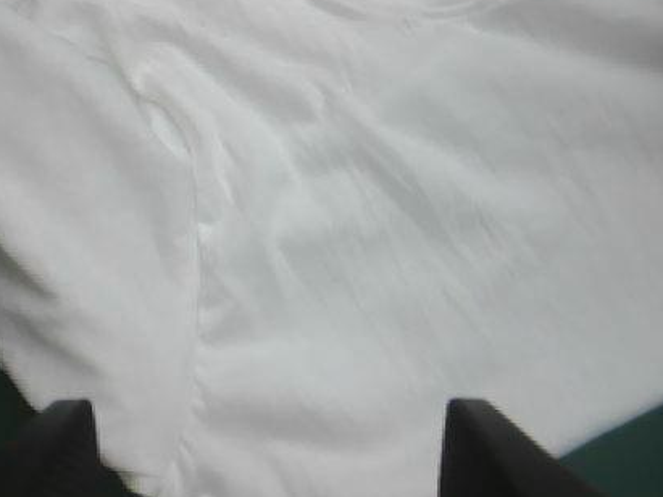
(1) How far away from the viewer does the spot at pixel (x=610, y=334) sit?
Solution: 32.9 centimetres
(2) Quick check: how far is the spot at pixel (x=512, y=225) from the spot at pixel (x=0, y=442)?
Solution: 21.2 centimetres
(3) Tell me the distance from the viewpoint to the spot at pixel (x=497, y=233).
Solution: 33.0 centimetres
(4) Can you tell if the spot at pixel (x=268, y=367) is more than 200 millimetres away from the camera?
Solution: yes
